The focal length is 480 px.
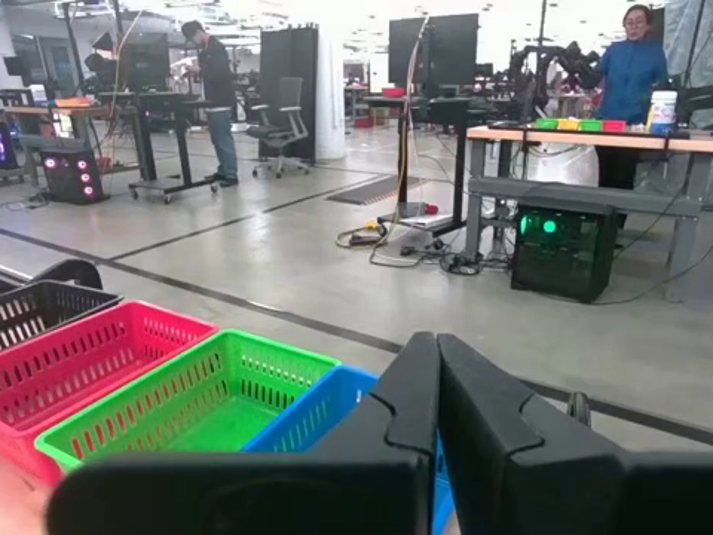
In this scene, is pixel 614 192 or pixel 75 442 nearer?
pixel 75 442

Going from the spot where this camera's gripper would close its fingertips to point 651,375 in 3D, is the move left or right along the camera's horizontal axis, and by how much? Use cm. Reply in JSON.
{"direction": "right", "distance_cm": 119.7}

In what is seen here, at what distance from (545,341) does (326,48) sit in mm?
4697

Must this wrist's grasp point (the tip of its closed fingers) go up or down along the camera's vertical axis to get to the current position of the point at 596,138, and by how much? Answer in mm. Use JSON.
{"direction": "up", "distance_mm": 706}

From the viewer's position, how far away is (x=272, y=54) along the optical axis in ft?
18.280

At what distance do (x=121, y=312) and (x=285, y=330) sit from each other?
198.8 cm

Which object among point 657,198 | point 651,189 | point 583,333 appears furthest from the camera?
point 651,189

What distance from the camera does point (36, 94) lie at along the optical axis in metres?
5.194

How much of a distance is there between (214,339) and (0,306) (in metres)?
0.256

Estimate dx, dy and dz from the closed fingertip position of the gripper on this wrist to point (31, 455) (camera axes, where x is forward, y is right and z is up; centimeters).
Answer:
(18.7, -20.9, -9.2)

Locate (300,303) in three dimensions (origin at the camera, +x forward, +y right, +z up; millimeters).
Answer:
(2677, -300, -200)

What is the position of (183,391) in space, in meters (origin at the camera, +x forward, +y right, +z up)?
(0.360, -0.126, -0.091)

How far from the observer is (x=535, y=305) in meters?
2.551

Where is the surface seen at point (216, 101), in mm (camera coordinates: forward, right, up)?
(5027, -1421, 1687)

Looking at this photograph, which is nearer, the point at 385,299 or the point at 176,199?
the point at 385,299

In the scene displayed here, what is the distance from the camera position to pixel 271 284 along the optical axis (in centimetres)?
294.2

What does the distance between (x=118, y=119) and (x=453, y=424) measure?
19.585ft

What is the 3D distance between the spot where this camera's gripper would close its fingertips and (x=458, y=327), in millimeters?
2301

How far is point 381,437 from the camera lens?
0.061 metres

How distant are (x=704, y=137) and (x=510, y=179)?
3.407ft

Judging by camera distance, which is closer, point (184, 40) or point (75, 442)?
point (75, 442)

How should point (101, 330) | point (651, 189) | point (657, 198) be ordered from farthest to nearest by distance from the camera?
point (651, 189)
point (657, 198)
point (101, 330)

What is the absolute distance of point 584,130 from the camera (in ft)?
8.671

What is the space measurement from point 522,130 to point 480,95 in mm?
560

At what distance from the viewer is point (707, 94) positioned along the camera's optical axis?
252.5 cm

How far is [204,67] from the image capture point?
487.6cm

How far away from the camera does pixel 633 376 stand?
1.891 meters
